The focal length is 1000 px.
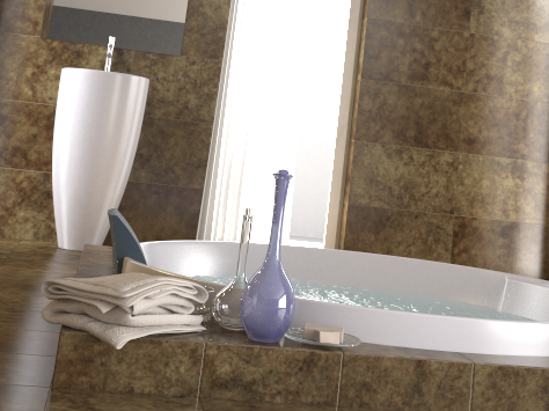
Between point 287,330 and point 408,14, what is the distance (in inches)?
139

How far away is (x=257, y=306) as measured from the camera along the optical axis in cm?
255

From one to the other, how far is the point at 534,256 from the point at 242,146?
1838 mm

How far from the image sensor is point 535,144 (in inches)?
236

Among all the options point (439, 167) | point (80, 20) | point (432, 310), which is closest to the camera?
point (432, 310)

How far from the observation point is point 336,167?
5.91 m

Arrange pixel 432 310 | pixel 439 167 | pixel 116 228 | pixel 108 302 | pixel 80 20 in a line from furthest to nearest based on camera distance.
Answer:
pixel 439 167, pixel 80 20, pixel 432 310, pixel 116 228, pixel 108 302

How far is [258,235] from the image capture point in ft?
18.8

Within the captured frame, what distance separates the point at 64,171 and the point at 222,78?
3.33 ft

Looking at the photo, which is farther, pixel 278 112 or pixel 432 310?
pixel 278 112

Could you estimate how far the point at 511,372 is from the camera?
263cm

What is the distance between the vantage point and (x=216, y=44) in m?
5.66

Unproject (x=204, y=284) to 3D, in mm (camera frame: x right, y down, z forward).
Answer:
(-191, 206, 2912)

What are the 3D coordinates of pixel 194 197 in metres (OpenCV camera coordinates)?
(-0.44, -0.05, 5.69)

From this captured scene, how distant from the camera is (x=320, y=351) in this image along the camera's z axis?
101 inches

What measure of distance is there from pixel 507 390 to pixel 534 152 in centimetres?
357

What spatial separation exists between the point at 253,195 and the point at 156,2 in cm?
120

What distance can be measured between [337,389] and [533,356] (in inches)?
23.2

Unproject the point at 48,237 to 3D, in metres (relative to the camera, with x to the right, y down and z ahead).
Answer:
(-1.20, 0.15, 5.59)

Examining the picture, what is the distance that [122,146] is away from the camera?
5.24m

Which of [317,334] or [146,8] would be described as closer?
[317,334]

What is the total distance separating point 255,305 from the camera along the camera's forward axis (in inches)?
100

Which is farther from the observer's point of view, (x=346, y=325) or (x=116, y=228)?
(x=116, y=228)
